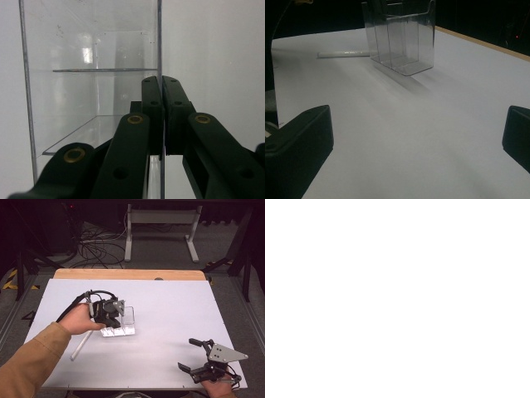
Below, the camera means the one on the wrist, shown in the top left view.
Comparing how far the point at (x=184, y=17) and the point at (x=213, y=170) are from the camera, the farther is the point at (x=184, y=17).
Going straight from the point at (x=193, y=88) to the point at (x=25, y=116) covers 8 inches.
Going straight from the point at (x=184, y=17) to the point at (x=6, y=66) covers 9 inches.
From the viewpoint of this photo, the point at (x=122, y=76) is 8 inches away.
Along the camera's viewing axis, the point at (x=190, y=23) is 8 inches out.
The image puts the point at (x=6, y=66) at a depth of 9 inches.
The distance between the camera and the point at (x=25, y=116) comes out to 9 inches.
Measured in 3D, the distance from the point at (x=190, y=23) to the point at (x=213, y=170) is 8 inches.
